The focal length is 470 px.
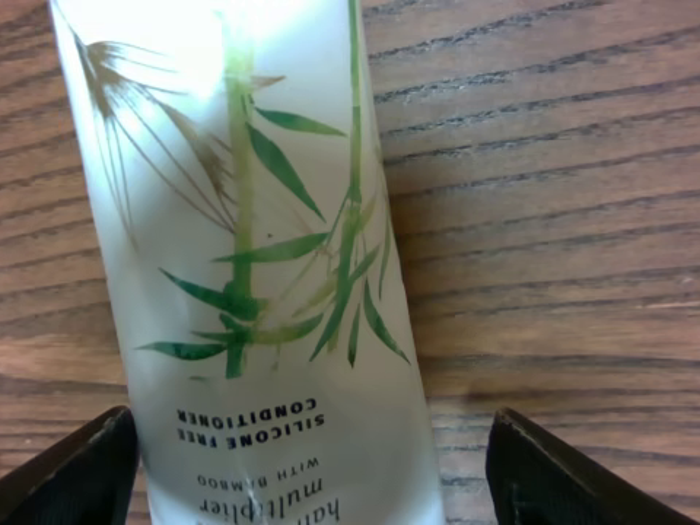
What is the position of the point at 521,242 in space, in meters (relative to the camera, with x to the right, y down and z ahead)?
(0.037, -0.004, 0.106)

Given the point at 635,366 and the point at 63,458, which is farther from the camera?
the point at 635,366

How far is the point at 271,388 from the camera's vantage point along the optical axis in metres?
0.087

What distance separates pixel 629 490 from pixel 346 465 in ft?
0.166

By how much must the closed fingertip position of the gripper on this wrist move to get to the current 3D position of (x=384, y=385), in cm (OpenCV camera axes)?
(1.5, -0.8, 0.8)

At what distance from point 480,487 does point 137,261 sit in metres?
0.092

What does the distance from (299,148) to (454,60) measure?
0.041 m

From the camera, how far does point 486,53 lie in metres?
0.101

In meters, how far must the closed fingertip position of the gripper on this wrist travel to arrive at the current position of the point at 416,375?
0.028

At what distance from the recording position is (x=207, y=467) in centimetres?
8.6

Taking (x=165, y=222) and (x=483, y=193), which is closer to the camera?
(x=165, y=222)

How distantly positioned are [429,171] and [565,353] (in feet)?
0.165

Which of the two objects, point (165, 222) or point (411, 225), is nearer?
point (165, 222)

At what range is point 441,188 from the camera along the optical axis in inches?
4.11

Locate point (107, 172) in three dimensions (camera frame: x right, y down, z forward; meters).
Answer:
(-0.043, -0.016, 0.081)

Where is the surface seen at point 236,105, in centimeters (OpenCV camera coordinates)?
(-2.0, -2.7, 8.1)

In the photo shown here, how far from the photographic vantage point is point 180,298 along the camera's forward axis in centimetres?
8.2

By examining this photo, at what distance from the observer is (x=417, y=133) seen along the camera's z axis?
10.3 cm

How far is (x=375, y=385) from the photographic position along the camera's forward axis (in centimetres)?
10.0

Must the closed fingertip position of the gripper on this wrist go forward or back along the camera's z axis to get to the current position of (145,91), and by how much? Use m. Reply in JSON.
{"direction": "back", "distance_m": 0.017}

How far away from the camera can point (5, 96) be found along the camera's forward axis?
0.105 m

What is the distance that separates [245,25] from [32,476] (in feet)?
0.259

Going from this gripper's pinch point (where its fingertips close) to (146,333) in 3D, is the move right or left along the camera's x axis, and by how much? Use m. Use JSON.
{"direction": "left", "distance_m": 0.030}

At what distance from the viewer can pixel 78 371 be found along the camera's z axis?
11.3cm
